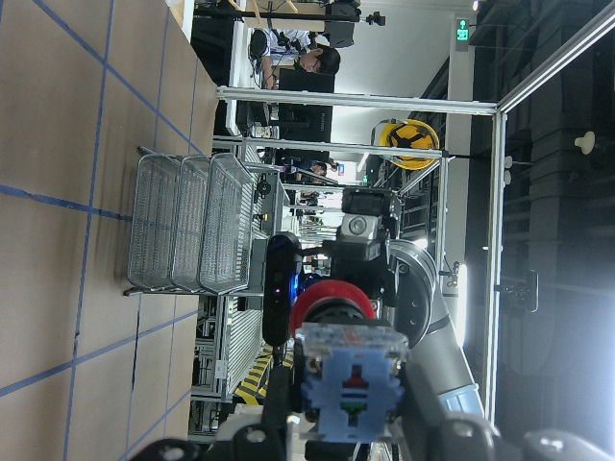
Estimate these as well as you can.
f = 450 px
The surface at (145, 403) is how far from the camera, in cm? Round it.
101

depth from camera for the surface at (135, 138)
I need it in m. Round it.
0.86

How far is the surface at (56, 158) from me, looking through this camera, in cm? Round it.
61

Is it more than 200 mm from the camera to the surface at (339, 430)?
no

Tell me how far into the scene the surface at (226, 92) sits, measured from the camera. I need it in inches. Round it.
57

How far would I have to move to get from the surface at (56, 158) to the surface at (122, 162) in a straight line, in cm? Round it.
20

